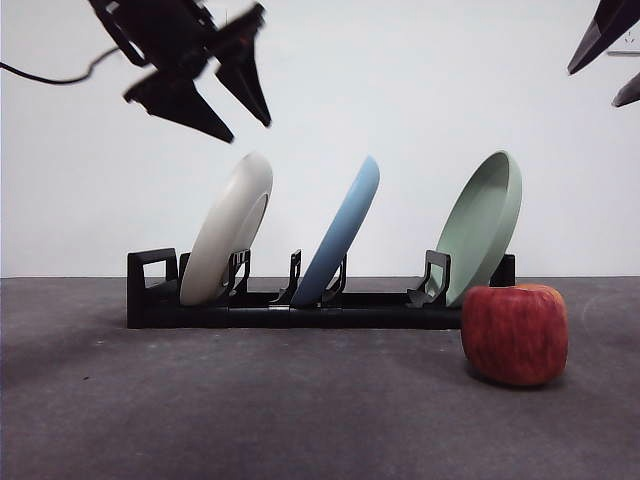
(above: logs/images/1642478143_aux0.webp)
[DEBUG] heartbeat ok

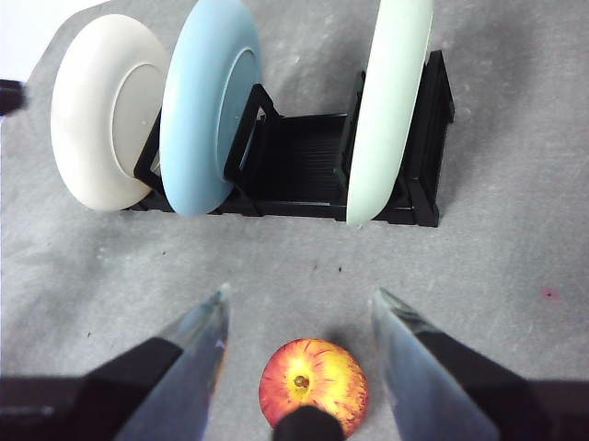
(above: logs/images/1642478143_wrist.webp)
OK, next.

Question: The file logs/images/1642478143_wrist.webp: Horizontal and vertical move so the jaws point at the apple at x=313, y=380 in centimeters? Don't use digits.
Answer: Right one centimetre and down thirteen centimetres.

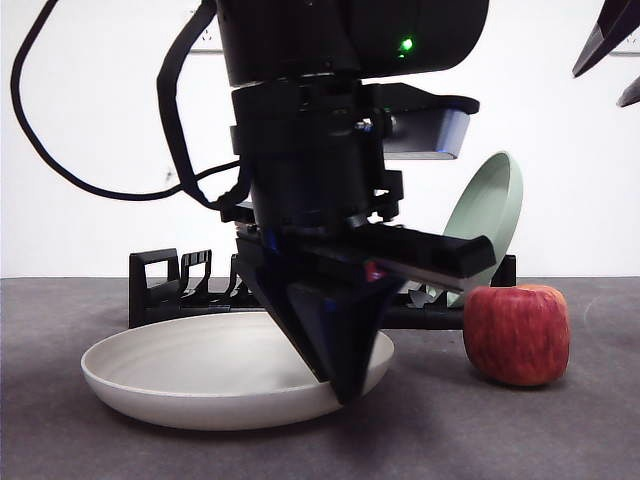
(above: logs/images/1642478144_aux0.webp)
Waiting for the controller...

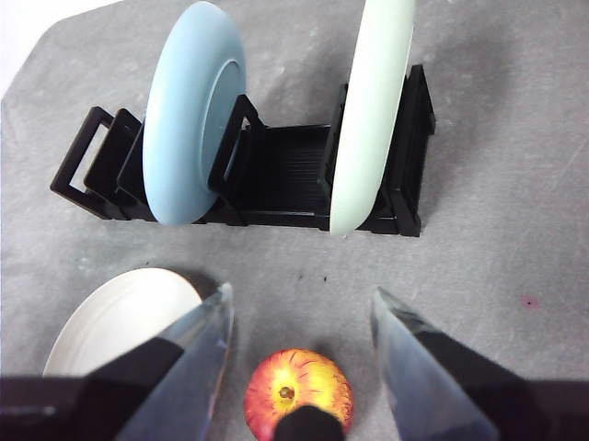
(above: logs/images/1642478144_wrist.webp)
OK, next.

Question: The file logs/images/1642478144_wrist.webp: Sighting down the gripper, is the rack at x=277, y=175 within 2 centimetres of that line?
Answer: No.

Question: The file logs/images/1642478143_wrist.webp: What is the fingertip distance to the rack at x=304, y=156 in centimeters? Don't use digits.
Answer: Thirty-two centimetres.

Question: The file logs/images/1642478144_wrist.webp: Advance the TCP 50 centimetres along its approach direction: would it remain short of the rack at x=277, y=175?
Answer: No.

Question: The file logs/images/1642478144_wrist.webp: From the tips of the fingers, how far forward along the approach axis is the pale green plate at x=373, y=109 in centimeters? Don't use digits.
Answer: Eleven centimetres.

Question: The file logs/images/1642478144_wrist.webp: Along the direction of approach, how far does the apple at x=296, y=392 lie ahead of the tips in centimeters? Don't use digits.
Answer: Ten centimetres.

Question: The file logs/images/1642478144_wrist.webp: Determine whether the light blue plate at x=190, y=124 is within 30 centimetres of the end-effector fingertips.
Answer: Yes.

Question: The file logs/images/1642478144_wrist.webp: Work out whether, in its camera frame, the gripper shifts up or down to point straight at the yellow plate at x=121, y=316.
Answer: Down.

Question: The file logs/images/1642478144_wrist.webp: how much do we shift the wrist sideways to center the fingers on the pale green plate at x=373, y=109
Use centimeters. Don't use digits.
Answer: Right four centimetres.

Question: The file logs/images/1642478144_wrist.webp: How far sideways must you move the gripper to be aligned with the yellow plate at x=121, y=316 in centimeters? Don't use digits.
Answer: Left nineteen centimetres.

